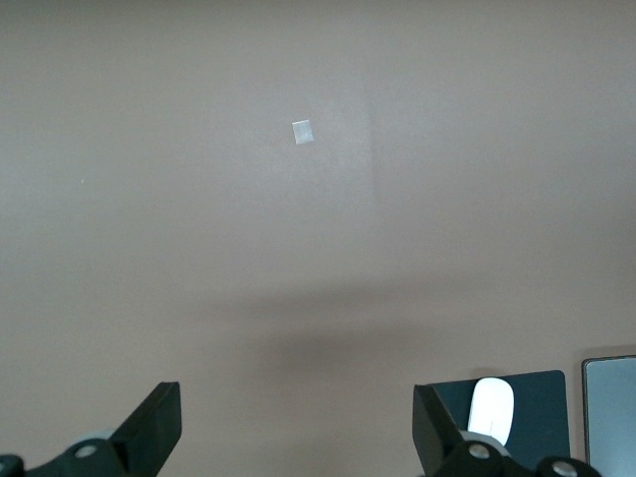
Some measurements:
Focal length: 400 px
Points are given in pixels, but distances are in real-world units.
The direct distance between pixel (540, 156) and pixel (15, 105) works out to 74 cm.
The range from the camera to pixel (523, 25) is 52 cm.
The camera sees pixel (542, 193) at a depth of 54 cm.
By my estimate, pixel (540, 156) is 54 cm from the camera.
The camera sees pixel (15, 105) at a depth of 56 cm.
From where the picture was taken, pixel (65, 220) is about 57 cm away.
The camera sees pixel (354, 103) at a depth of 54 cm.
